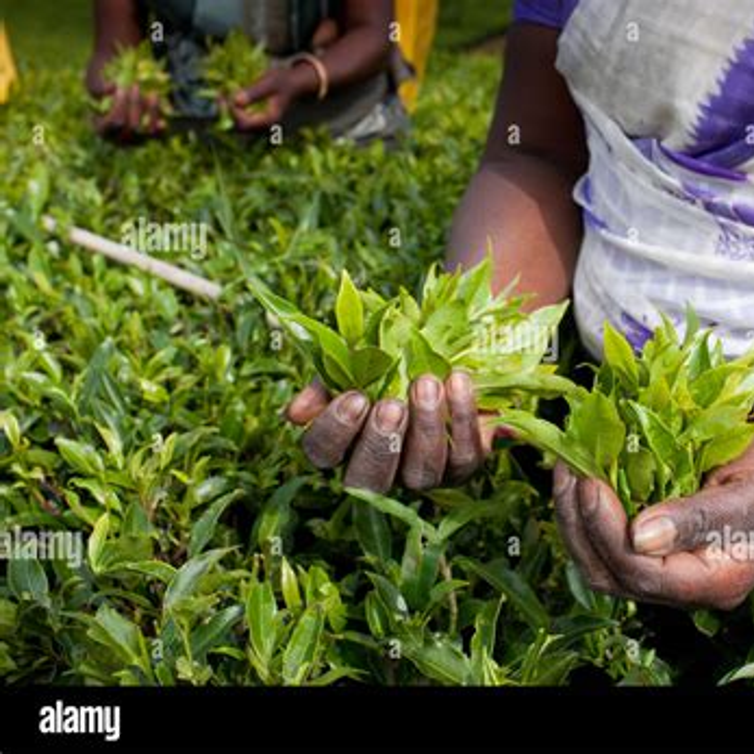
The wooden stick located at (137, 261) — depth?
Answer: Approximately 172.8 cm.
